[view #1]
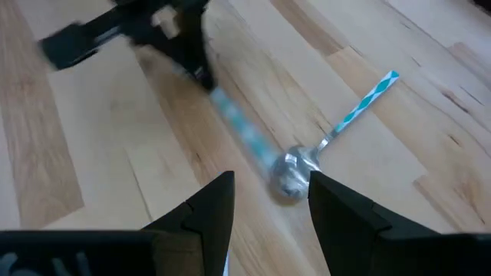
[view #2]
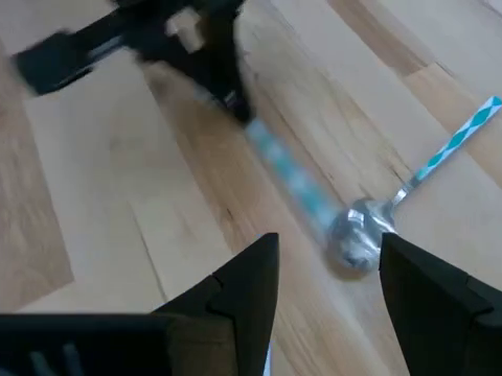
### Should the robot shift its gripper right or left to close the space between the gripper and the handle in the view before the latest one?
Right.

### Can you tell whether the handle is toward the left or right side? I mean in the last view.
Right.

